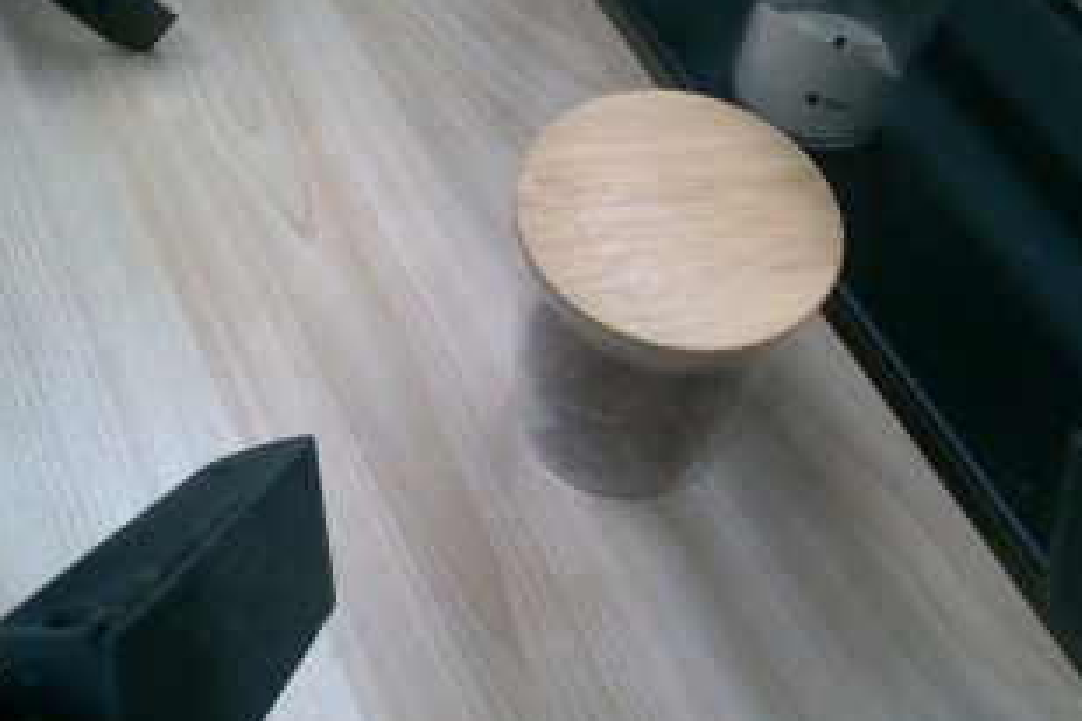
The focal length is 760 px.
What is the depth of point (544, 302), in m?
0.15
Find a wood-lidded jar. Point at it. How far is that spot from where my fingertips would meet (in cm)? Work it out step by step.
Where the fingertips would meet: pixel (675, 450), depth ≈ 11.2 cm
Wood-lidded jar: pixel (674, 208), depth ≈ 15.3 cm
Forward = object depth - fingertip depth = 15.3 - 11.2 = 4.1 cm
Right of the fingertips ≈ 0.3 cm
Down from the fingertips ≈ -4.6 cm
Total distance = sqrt(forward^2 + right^2 + down^2) = sqrt(4.1^2 + 0.3^2 + (-4.6)^2) = 6.2 cm
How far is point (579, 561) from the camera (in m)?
0.21
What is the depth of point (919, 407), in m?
0.22
